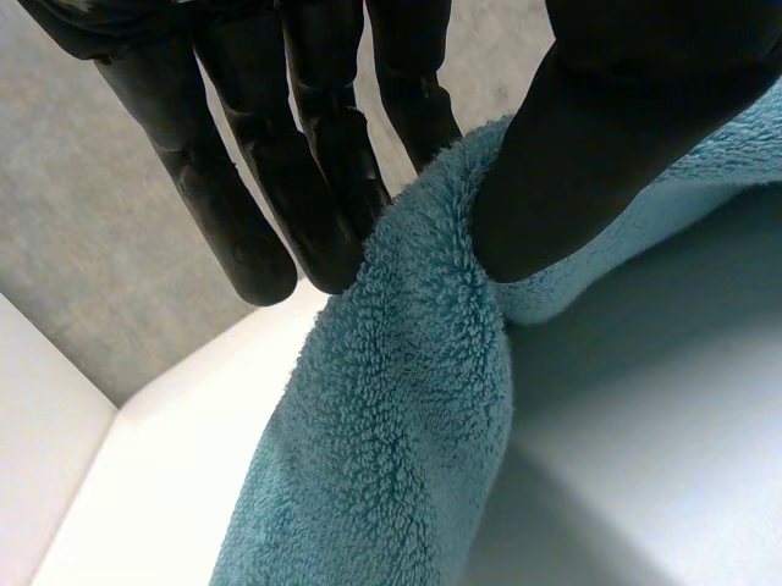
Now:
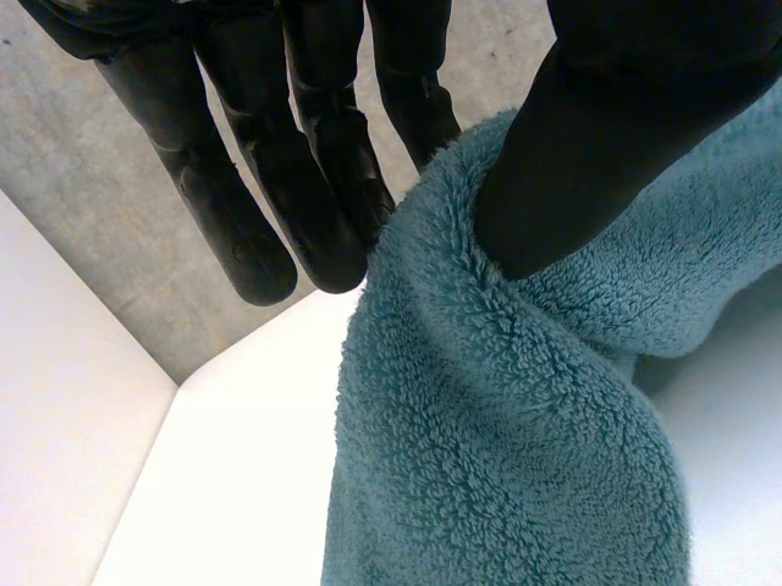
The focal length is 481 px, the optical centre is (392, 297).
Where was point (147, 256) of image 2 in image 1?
[83, 280]
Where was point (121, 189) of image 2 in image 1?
[54, 214]
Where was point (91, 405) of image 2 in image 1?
[21, 433]
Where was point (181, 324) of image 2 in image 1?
[120, 346]
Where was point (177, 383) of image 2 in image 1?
[117, 406]
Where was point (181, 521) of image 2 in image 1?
[112, 544]
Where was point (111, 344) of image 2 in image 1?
[46, 370]
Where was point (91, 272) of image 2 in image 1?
[23, 298]
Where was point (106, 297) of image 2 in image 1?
[41, 322]
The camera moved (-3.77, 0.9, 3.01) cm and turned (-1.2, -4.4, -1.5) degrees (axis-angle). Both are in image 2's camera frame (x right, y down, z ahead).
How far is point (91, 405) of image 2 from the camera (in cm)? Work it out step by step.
Same point in image 1: (21, 433)
Lens distortion: small
Corrected for the turn = (21, 433) rotated by (1.2, 4.4, 1.5) degrees = (75, 407)
Shift in x = 75 - 91 = -16 px
Pixels from centre = 75 - 392 = -317 px
Depth = (focal length × move right - pixels from centre × move ahead) / shift = (481 × (-3.77) - (-317) × 3.01) / (-16) = (-1813.37 - (-954.17)) / (-16) = -859.2 / (-16) = 53.7 cm
